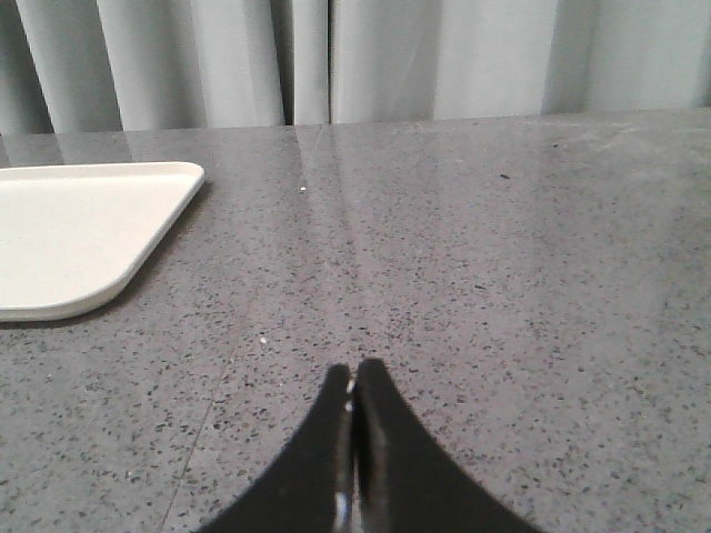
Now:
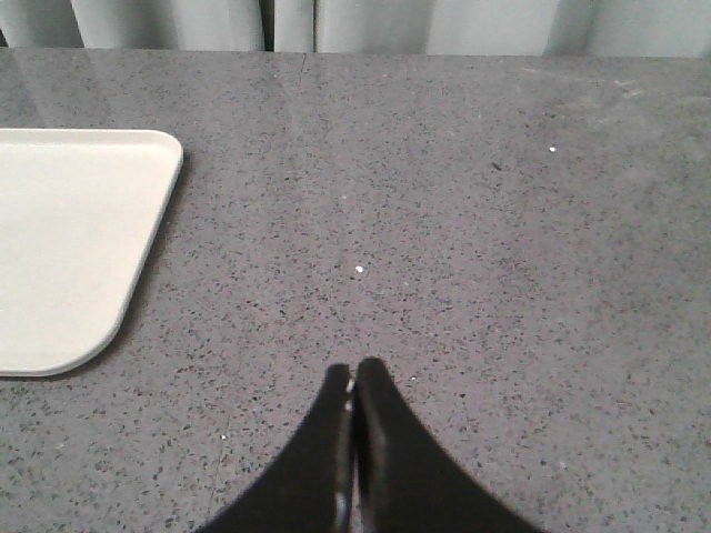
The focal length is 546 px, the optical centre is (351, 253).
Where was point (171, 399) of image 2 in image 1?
[174, 336]
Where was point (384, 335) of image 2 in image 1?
[399, 285]
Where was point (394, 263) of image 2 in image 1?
[407, 238]
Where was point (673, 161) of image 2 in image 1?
[680, 165]
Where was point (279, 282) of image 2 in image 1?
[291, 255]
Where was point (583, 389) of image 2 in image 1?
[617, 313]
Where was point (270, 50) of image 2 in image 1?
[290, 124]
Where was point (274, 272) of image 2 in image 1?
[287, 249]
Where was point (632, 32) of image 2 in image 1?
[622, 91]
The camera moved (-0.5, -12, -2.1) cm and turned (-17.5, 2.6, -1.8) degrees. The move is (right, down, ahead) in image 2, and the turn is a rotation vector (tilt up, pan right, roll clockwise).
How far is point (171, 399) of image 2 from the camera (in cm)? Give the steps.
Match in image 1: (174, 336)
Lens distortion: small
Without the rotation = (174, 336) rotated by (17.5, -2.6, 1.8) degrees = (146, 162)
Disparity in y = 162 - 399 = -237 px
Pixels from centre = 162 - 253 = -91 px
Depth = (focal length * move down - pixels from centre * move ahead) / disparity = (546 * (-12) - (-91) * (-2.1)) / (-237) = (-6552 - 191.1) / (-237) = -6743.1 / (-237) = 28.5 cm
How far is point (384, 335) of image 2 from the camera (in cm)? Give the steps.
Match in image 1: (399, 285)
Lens distortion: small
Without the rotation = (399, 285) rotated by (17.5, -2.6, 1.8) degrees = (377, 117)
Disparity in y = 117 - 335 = -218 px
Pixels from centre = 117 - 253 = -136 px
Depth = (focal length * move down - pixels from centre * move ahead) / disparity = (546 * (-12) - (-136) * (-2.1)) / (-218) = (-6552 - 285.6) / (-218) = -6837.6 / (-218) = 31.4 cm
